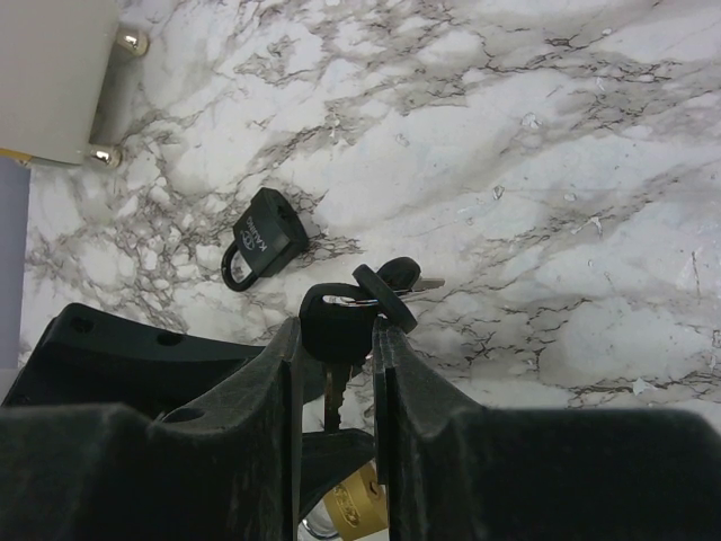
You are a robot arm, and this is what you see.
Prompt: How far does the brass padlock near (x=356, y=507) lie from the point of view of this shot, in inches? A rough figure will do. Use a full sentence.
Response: The brass padlock near (x=356, y=507) appears at a camera distance of 12 in.

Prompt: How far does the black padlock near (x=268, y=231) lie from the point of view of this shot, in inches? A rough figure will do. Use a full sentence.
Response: The black padlock near (x=268, y=231) appears at a camera distance of 13 in.

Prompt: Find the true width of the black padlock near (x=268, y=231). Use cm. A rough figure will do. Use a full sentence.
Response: The true width of the black padlock near (x=268, y=231) is 5 cm.

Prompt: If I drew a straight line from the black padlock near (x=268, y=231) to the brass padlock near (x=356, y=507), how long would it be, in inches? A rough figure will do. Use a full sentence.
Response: The vector from the black padlock near (x=268, y=231) to the brass padlock near (x=356, y=507) has a length of 8 in.

